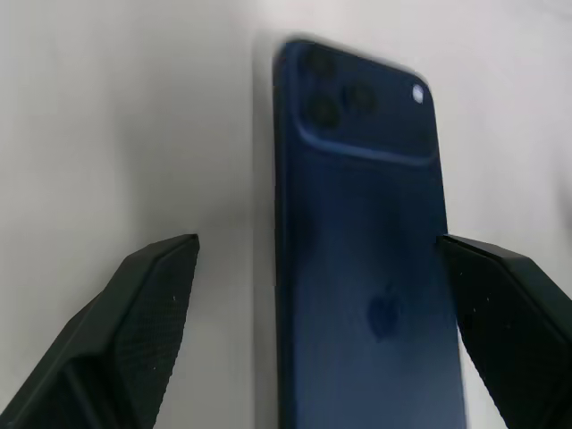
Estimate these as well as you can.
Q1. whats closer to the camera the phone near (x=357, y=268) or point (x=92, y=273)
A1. point (x=92, y=273)

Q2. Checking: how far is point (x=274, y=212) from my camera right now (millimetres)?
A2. 116 millimetres

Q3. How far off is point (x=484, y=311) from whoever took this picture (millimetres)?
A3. 77 millimetres

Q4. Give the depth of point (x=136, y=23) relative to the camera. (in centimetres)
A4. 10.8 centimetres

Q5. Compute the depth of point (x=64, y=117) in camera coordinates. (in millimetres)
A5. 95 millimetres

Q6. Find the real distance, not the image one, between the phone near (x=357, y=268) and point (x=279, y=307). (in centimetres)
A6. 2.9 centimetres

